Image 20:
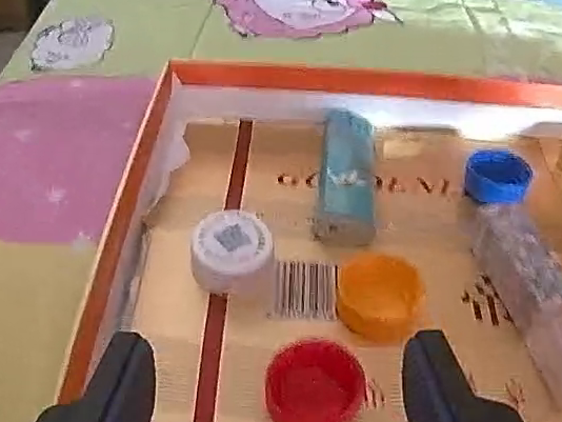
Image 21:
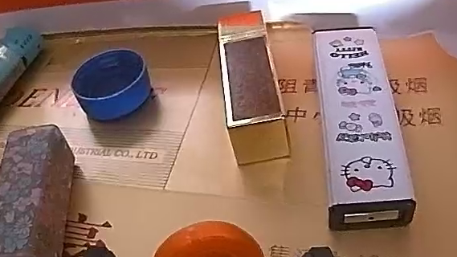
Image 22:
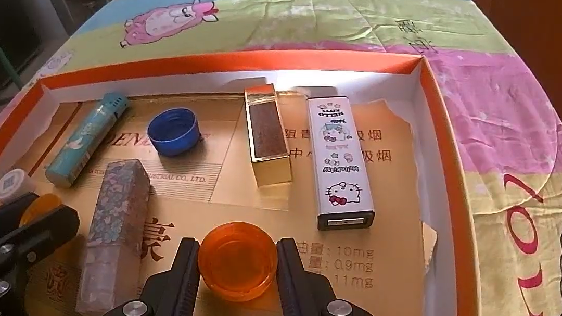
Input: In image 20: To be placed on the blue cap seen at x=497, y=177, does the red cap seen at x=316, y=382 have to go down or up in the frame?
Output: up
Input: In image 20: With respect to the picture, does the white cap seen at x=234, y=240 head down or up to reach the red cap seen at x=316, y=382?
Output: down
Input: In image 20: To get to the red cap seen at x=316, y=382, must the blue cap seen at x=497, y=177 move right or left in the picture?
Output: left
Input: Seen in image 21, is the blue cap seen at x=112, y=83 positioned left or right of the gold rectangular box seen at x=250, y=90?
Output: left
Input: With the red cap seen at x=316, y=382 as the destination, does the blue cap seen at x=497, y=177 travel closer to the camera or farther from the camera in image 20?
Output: closer
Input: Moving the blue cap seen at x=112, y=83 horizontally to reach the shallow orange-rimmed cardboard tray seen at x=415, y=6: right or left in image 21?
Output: right
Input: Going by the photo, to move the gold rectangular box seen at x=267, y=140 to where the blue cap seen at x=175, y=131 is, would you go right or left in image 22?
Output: left
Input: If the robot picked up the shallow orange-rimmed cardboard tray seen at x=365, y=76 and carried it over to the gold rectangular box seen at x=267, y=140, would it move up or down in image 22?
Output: down
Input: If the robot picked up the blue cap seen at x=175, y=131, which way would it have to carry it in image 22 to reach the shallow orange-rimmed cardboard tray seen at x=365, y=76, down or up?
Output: up
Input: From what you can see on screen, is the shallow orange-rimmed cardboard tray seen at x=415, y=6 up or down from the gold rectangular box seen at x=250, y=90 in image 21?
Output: up
